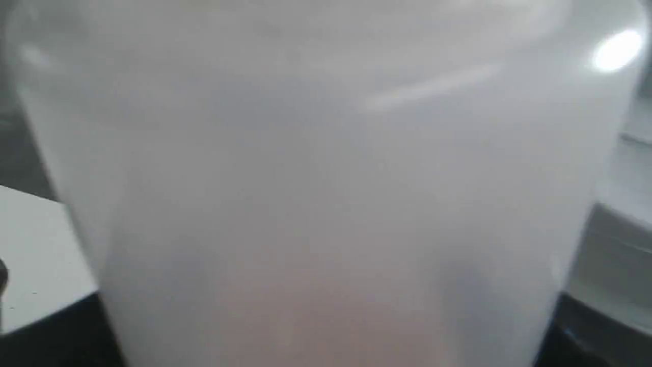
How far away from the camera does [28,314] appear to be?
15.78 inches

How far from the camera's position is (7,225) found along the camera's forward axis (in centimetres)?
50.9

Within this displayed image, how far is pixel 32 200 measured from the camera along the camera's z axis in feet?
1.865

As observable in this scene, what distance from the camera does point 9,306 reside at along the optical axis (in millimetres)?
404

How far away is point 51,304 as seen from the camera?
0.417 metres

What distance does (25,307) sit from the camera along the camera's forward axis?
407mm

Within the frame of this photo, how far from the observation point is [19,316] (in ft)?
1.301

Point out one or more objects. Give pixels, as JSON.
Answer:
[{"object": "bottle", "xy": [326, 183]}]

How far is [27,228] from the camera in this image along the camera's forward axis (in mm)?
512
